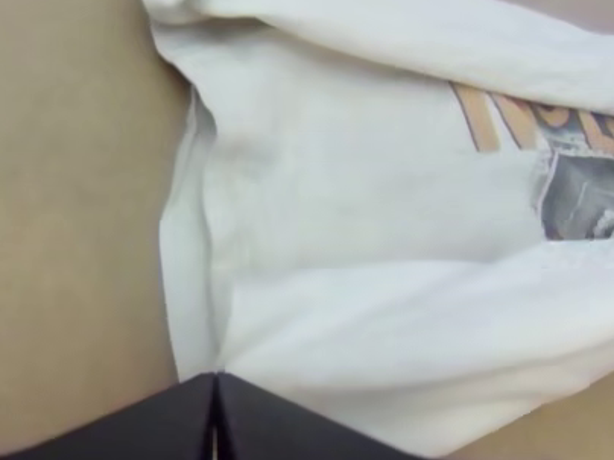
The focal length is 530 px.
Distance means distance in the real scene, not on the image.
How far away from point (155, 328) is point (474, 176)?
0.182 metres

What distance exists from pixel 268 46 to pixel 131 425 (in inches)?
8.07

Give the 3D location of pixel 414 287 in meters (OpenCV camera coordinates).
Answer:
(0.033, 0.017, 0.159)

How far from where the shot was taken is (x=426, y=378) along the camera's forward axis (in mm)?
151

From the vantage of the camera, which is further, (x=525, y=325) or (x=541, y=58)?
(x=541, y=58)

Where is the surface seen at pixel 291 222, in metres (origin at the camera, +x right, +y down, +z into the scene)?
(-0.006, -0.003, 0.216)

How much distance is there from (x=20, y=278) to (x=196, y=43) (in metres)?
0.129

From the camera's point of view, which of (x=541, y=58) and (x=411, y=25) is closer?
(x=411, y=25)

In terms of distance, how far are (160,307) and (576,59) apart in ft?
1.065

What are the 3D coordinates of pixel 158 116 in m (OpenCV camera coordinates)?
(-0.062, -0.049, 0.213)

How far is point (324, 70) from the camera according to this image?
259mm

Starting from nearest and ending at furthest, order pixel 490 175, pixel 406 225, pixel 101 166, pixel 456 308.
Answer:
pixel 456 308, pixel 101 166, pixel 406 225, pixel 490 175

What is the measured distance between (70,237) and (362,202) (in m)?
0.125

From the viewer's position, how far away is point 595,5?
47.4cm

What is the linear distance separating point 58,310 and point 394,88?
0.201 meters

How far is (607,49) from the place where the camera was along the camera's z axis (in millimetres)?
352

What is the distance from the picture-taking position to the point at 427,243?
24.1 cm

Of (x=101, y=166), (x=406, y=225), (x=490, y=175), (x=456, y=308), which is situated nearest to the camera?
(x=456, y=308)

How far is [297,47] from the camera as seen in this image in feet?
0.834

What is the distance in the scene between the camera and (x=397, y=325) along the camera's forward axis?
0.152 metres

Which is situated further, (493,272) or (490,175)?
(490,175)

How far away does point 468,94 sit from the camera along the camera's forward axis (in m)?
0.298

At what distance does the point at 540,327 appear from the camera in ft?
0.526
